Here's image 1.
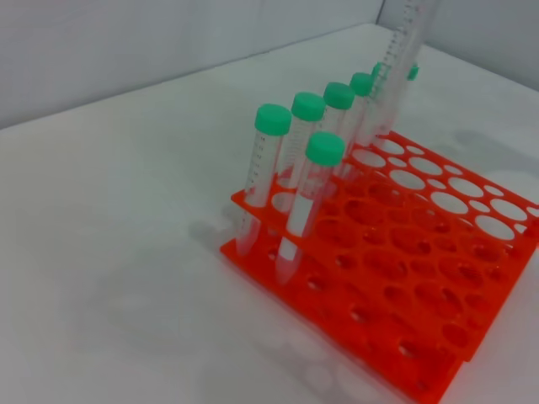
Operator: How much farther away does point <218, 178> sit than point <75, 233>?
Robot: approximately 90 millimetres
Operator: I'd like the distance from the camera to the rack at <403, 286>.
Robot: approximately 306 millimetres
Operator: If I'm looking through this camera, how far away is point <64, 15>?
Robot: approximately 422 millimetres
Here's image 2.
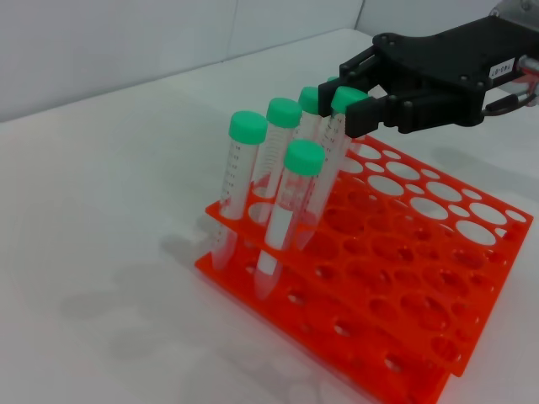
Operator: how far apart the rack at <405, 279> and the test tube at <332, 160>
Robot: approximately 86 millimetres
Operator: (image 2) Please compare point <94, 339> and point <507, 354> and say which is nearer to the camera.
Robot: point <94, 339>
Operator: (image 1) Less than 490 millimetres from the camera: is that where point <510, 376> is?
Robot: yes
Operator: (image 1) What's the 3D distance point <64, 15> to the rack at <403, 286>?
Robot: approximately 339 millimetres
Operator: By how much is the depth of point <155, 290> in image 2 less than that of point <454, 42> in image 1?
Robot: 565 millimetres
